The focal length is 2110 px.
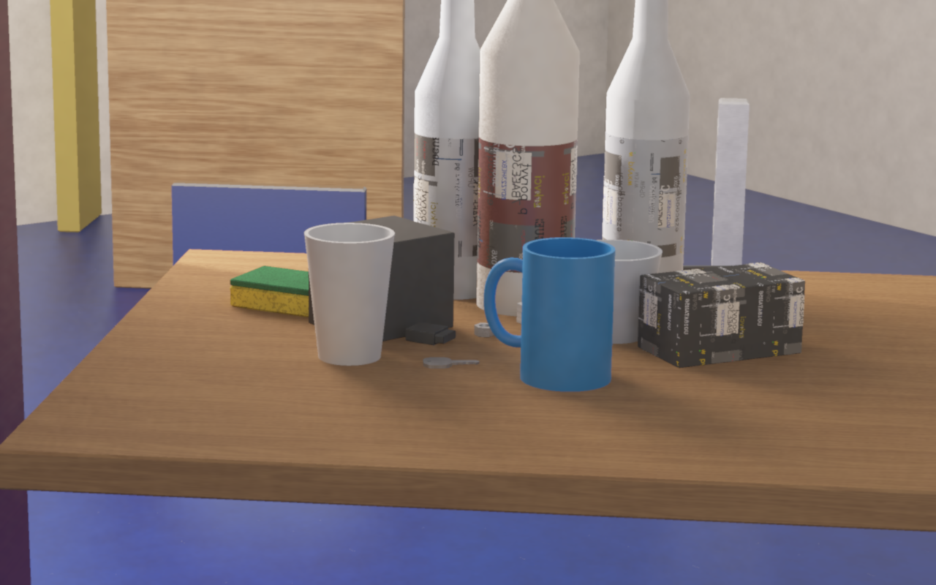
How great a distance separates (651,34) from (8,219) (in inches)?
26.71

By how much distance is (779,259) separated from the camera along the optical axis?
4.832 meters

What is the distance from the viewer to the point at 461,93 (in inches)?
74.74

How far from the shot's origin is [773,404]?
5.389ft

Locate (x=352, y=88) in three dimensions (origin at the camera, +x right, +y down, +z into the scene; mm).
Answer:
(-237, -419, 4340)

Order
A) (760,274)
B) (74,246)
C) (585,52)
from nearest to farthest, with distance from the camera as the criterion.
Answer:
(760,274)
(74,246)
(585,52)

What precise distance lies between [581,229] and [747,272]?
3.316 m

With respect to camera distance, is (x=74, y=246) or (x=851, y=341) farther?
(x=74, y=246)

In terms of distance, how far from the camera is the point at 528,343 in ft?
5.500

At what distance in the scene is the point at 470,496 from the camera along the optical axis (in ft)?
4.871

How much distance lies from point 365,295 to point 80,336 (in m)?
2.506

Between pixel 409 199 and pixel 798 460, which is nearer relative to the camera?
pixel 798 460

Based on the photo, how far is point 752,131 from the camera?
219.33 inches

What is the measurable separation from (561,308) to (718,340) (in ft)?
0.543

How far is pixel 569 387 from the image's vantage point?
1667mm

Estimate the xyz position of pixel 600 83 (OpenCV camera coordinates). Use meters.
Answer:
(0.379, -0.597, 6.030)

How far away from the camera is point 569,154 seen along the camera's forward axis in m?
1.870
